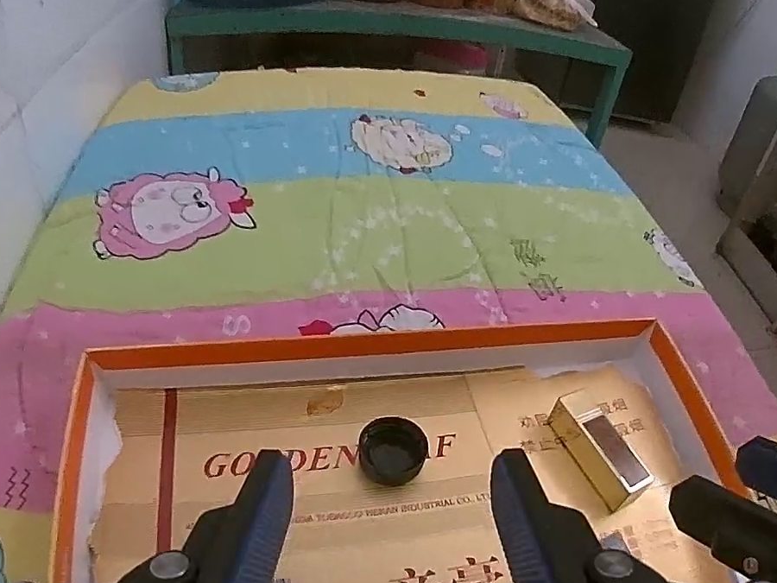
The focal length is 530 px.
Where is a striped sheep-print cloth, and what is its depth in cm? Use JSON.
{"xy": [333, 205], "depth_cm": 36.5}
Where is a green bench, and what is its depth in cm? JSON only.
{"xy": [401, 23], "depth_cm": 75.1}
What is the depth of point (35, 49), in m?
0.294
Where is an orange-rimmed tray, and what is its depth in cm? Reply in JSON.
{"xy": [688, 392], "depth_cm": 25.0}
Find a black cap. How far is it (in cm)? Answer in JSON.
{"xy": [393, 451], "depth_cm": 23.0}
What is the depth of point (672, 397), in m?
0.260
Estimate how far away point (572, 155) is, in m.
0.480
